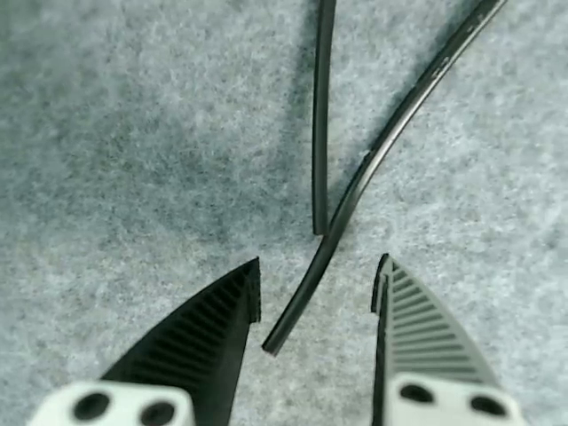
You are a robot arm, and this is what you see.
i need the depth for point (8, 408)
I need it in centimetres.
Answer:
16.4 centimetres
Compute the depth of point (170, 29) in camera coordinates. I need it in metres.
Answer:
0.115 metres
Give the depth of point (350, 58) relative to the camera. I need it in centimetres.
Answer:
11.6 centimetres
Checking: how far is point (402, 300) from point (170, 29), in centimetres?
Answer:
9.9 centimetres
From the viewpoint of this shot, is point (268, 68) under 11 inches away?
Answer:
yes
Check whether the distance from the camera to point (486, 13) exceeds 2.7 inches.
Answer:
yes
